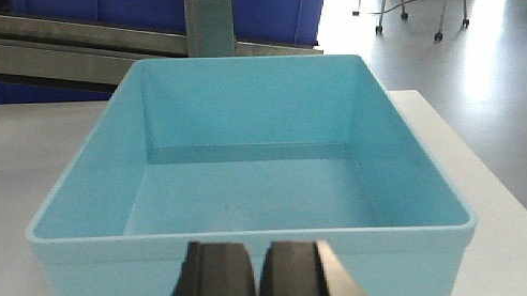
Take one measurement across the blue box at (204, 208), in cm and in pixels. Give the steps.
Real size: about 24.2 cm
Edges: (33, 218), (457, 195)
Size in pixels = sqrt((457 - 33)^2 + (218 - 195)^2) = 425 px
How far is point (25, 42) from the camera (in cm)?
73.4
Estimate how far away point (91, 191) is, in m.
0.379
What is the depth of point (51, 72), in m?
0.737
